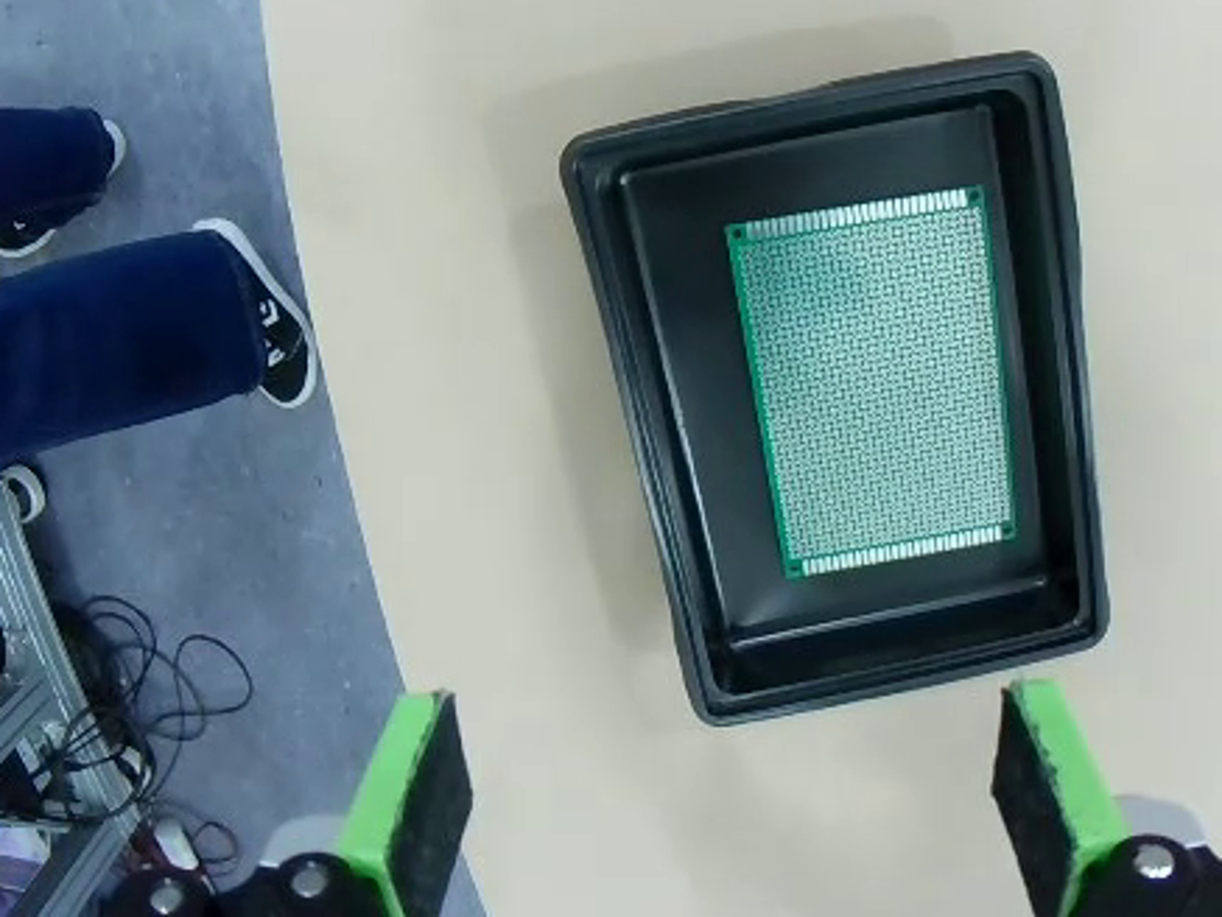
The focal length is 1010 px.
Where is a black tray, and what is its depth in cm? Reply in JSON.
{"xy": [770, 644], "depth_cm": 33.5}
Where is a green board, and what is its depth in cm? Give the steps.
Location: (871, 300)
Edges: (760, 402), (1000, 362)
Size in pixels = sqrt((1000 - 760)**2 + (402 - 362)**2) = 243 px
Physical size ~ 7.7 cm
Distance = focal length * physical size / size in pixels = 1010 * 7.7 / 243 = 32.0 cm
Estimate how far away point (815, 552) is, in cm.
33.0
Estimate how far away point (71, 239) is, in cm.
112.6
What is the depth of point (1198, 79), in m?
0.286
